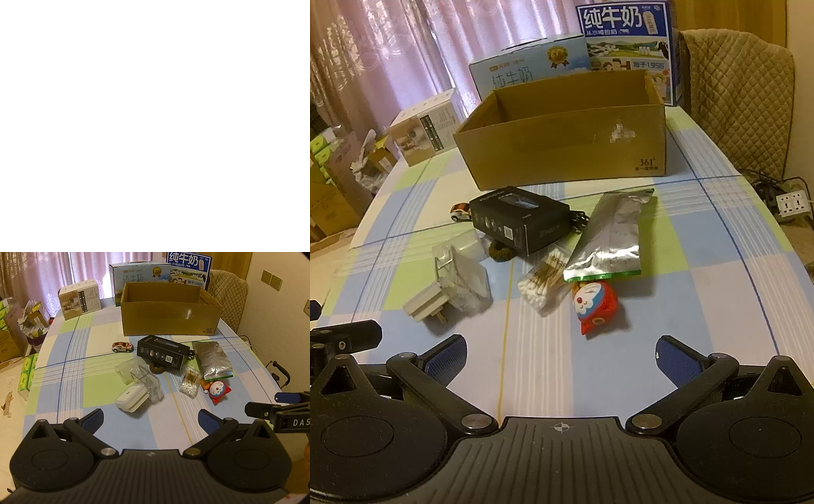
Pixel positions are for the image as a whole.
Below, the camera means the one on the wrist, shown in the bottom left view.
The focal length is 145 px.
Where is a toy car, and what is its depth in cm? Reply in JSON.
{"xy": [122, 347], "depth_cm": 41.6}
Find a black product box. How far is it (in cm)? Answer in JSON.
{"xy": [162, 352], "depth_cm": 35.1}
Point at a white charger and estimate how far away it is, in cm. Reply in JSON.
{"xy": [131, 400], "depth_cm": 26.3}
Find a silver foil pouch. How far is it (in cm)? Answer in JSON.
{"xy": [214, 360], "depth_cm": 34.5}
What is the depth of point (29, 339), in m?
0.819
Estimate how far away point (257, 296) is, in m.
0.697
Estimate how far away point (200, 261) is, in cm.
50.4
